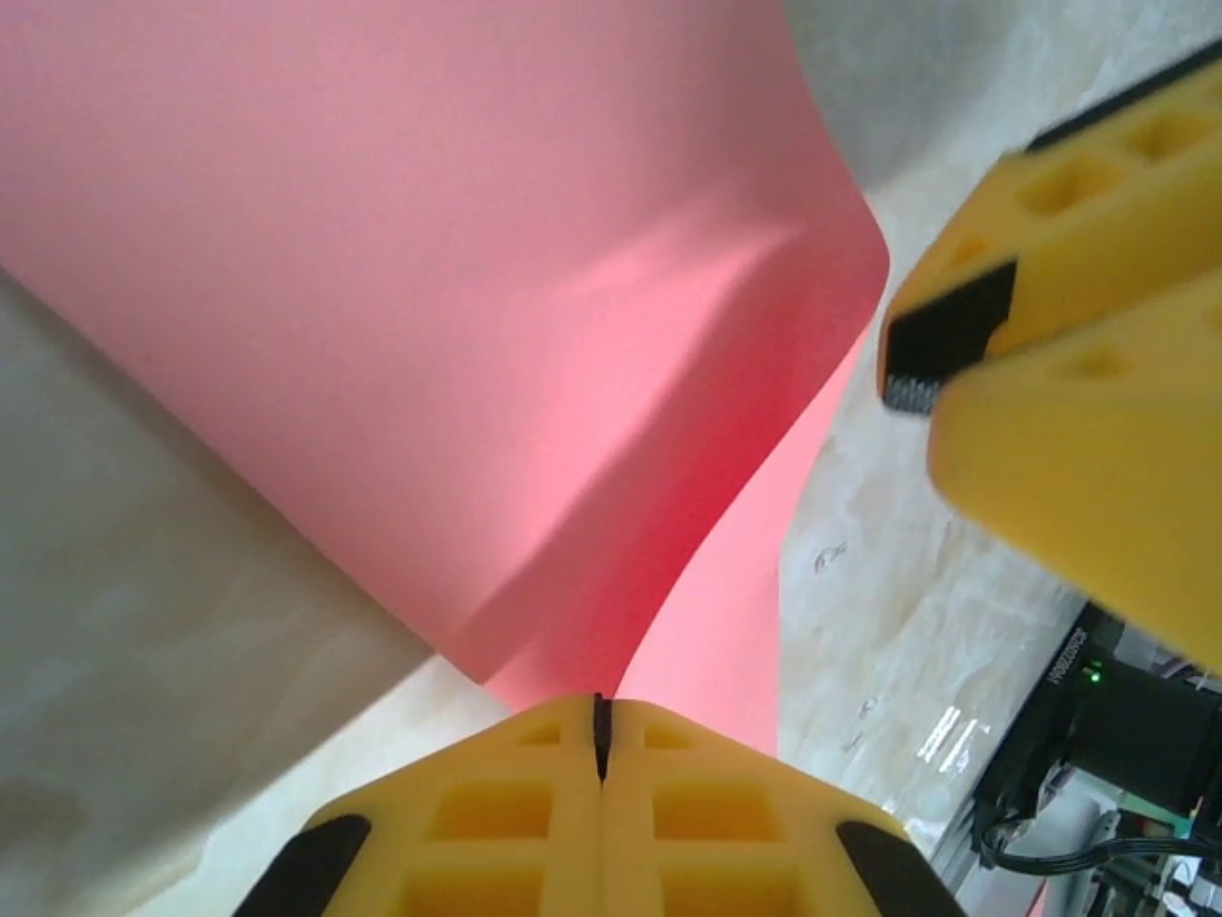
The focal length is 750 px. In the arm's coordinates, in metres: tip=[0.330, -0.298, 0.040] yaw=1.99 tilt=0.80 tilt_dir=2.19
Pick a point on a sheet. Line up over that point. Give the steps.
Sheet: at (440, 325)
Spot straight below the gripper: (493, 665)
Error right in the picture ~ -0.007 m
Error up in the picture ~ 0.049 m
Picture right, in the arm's axes = (cos(yaw), sin(yaw)) = (cos(1.99), sin(1.99)) = (-0.407, 0.913)
Picture up, in the arm's axes = (-sin(yaw), cos(yaw)) = (-0.913, -0.407)
Move = error right * picture right + error up * picture up = -0.007 * (-0.407, 0.913) + 0.049 * (-0.913, -0.407) = (-0.042, -0.026) m
Goal = tip + move = (0.330, -0.298) + (-0.042, -0.026) = (0.288, -0.324) m
Length of the move = sqrt((-0.042)**2 + (-0.026)**2) = 0.049 m
Lined up to begin with (within 0.02 m)? 0.049 >= 0.02, so no
